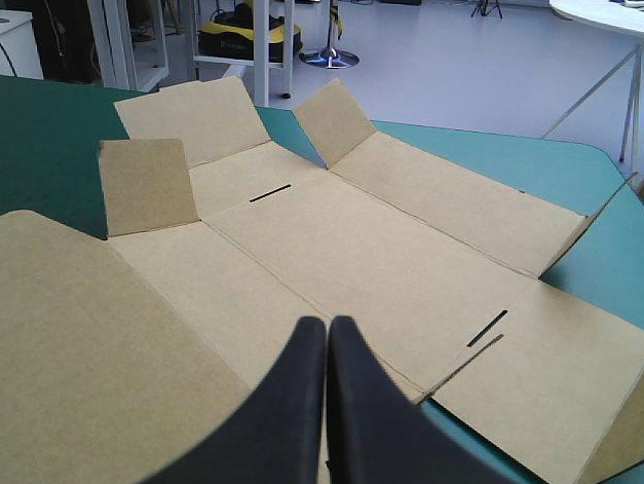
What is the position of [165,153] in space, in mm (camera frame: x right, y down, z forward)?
(-144, -82, 467)

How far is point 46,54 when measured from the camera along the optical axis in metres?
2.373

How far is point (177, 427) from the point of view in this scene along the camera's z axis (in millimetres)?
315

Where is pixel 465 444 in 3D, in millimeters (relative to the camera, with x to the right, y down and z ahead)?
(93, 130, 336)

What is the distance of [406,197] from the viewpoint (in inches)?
22.76

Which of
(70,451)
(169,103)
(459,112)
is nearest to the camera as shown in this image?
(70,451)

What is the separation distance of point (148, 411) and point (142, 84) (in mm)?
2375

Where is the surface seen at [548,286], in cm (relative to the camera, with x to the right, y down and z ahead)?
(20.9, 4.0, 47.3)

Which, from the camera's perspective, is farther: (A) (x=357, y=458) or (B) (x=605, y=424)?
(B) (x=605, y=424)

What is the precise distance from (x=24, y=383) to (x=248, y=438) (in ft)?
1.048

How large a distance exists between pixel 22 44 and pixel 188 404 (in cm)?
195.3

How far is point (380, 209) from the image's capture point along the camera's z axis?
558mm

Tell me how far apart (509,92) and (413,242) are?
2.786 meters

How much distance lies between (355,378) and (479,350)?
33.5 cm

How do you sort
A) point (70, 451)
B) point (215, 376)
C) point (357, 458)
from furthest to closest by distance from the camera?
point (215, 376) > point (70, 451) > point (357, 458)

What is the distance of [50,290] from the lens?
396 mm

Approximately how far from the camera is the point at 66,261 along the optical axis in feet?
1.399

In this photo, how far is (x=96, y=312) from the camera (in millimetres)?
383

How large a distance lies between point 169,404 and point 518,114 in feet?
8.953

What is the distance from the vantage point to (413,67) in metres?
3.206

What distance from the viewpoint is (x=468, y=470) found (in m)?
0.065

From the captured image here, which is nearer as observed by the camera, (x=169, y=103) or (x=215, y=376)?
(x=215, y=376)

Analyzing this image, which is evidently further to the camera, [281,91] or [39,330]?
[281,91]
